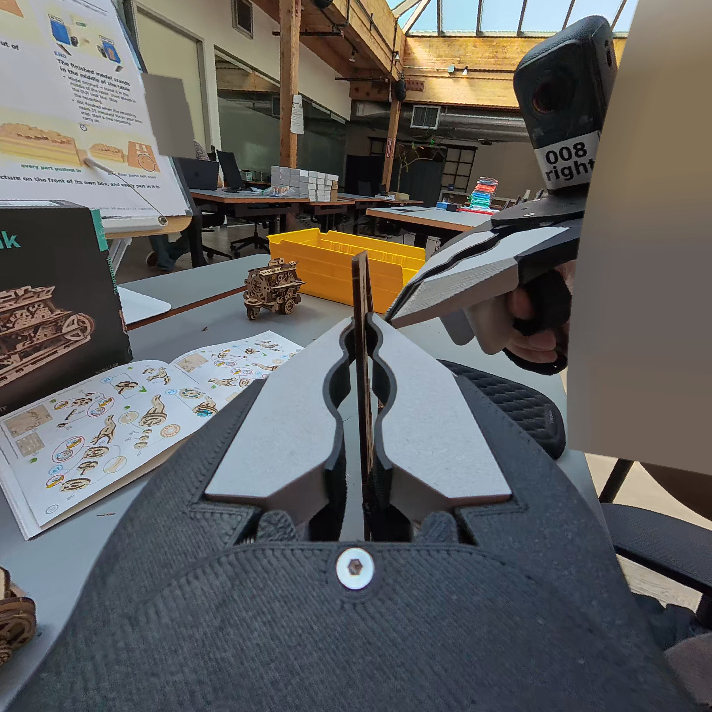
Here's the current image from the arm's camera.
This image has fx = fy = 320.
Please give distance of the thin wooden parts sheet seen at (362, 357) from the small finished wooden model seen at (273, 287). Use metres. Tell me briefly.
Best guess: 0.412 meters.
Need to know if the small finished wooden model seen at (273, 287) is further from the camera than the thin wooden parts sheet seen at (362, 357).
Yes.
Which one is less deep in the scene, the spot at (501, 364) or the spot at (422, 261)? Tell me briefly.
Should be the spot at (501, 364).
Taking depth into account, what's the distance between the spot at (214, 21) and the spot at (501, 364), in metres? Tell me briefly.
Close to 6.301 meters.
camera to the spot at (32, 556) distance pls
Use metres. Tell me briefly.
Maybe 0.203 meters.
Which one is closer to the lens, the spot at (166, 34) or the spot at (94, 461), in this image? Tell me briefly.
The spot at (94, 461) is in front.
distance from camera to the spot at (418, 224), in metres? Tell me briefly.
Estimated at 1.761 meters.
